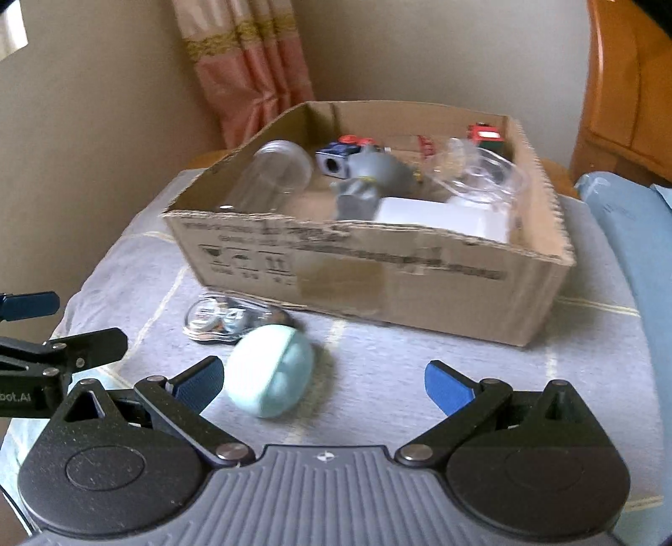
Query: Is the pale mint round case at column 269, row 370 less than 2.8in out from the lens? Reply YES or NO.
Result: NO.
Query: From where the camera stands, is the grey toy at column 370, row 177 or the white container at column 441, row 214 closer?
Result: The white container.
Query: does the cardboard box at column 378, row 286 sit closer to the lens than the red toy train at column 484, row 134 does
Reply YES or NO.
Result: YES.
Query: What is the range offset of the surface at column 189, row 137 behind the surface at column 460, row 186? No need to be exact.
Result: Around 15in.
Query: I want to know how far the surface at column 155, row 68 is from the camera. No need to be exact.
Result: Around 18in.
